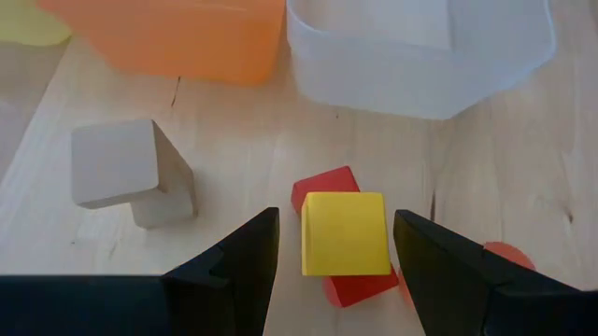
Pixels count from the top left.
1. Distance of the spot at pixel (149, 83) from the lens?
~0.19 m
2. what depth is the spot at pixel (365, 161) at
~0.18 m
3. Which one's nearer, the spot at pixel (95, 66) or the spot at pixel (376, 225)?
The spot at pixel (376, 225)
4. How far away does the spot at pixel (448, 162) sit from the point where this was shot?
~0.19 m
